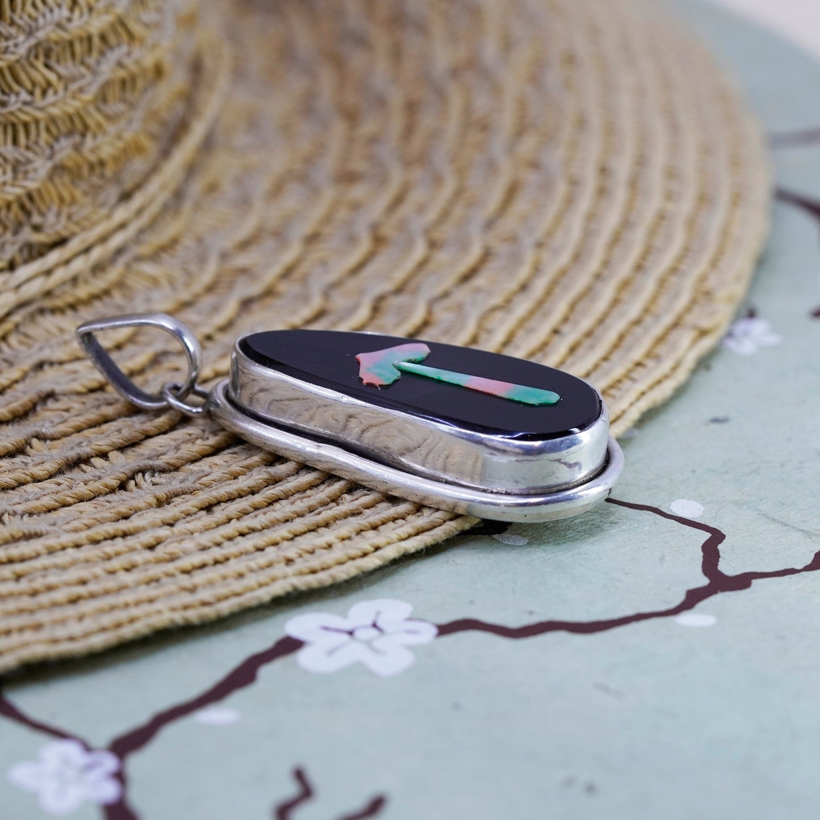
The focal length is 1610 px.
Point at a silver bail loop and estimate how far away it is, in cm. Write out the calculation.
Position in the image: (127, 382)
Opposite edges: (81, 324), (202, 392)
Size in pixels = √((202 − 81)² + (392 − 324)²) = 139 px
Physical size ≈ 1.3 cm
Distance = focal length × physical size ÷ size in pixels = 1610 × 1.3 ÷ 139 = 15.1 cm
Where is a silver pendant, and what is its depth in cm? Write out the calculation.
Position in the image: (401, 416)
Opposite edges: (81, 342), (622, 465)
Size in pixels = √((622 − 81)² + (465 − 342)²) = 555 px
Physical size ≈ 4.9 cm
Distance = focal length × physical size ÷ size in pixels = 1610 × 4.9 ÷ 555 = 14.2 cm
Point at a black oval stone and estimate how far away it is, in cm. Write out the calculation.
Position in the image: (429, 392)
Opposite edges: (239, 343), (598, 414)
Size in pixels = √((598 − 239)² + (414 − 343)²) = 366 px
Physical size ≈ 3.3 cm
Distance = focal length × physical size ÷ size in pixels = 1610 × 3.3 ÷ 366 = 14.5 cm
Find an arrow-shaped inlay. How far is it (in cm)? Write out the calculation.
Position in the image: (418, 352)
Opposite edges: (356, 357), (559, 399)
Size in pixels = √((559 − 356)² + (399 − 357)²) = 207 px
Physical size ≈ 1.9 cm
Distance = focal length × physical size ÷ size in pixels = 1610 × 1.9 ÷ 207 = 14.8 cm
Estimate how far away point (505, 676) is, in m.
0.127
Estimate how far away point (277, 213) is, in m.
0.191
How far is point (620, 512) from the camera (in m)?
0.147
